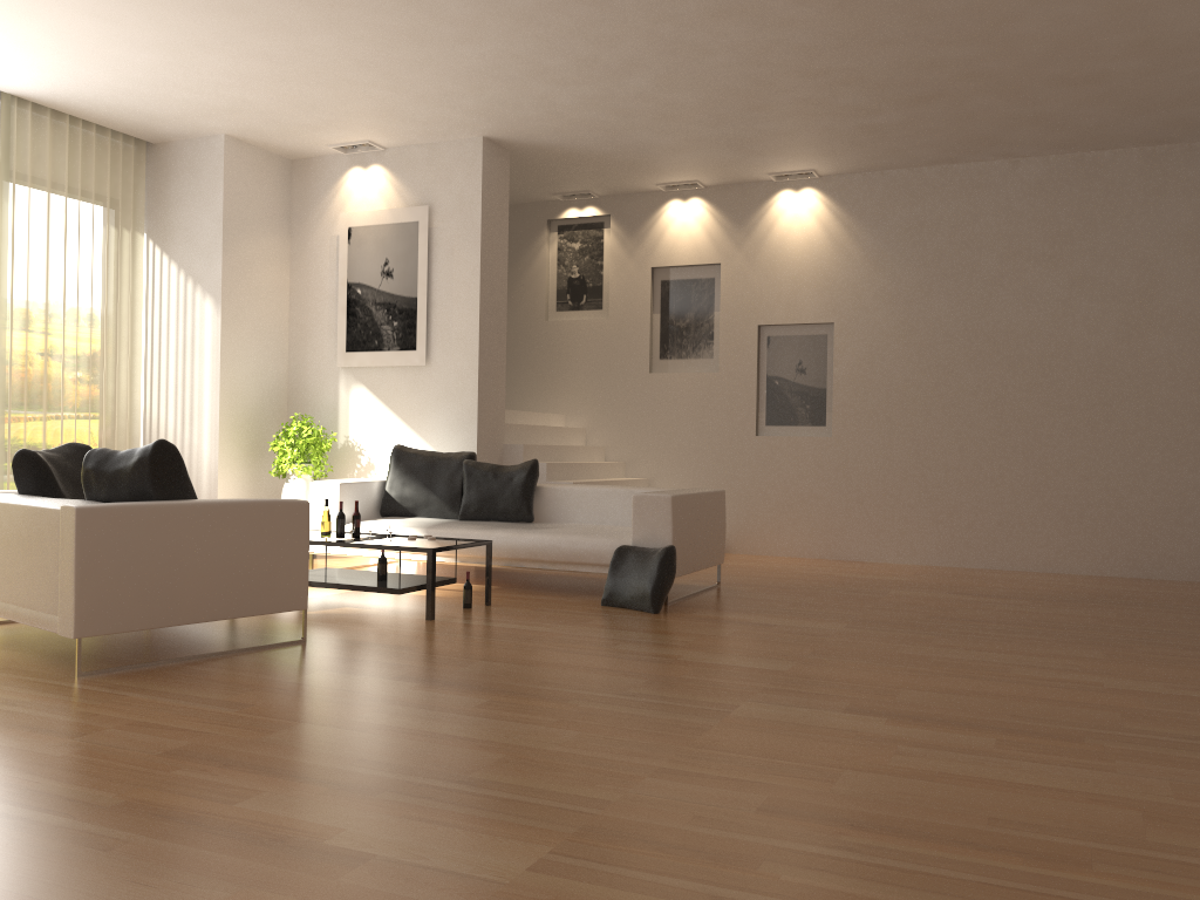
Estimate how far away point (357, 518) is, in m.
6.790
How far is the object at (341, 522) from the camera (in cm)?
675.6
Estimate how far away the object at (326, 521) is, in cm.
679.6
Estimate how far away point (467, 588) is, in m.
6.637
